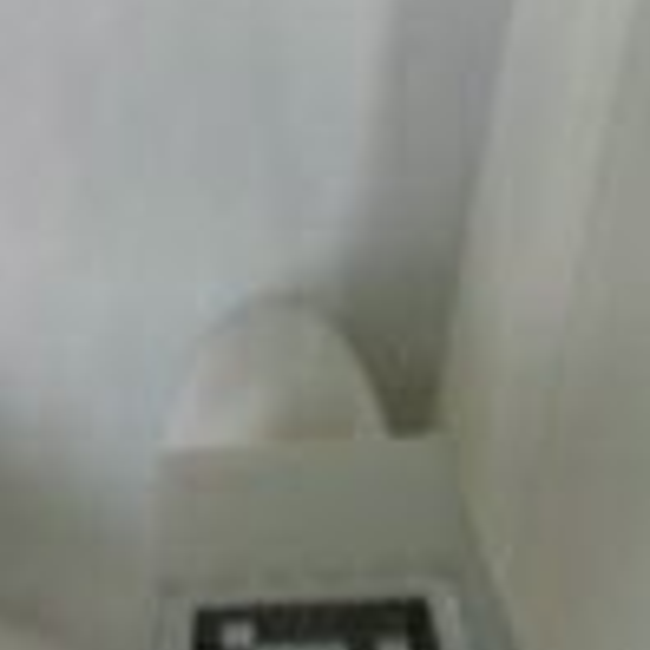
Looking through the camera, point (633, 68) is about 11.9 centimetres away.
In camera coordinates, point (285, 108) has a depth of 14.0 centimetres.
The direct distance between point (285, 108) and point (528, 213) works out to 3.5 centimetres.
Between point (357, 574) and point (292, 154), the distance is 5.7 centimetres.
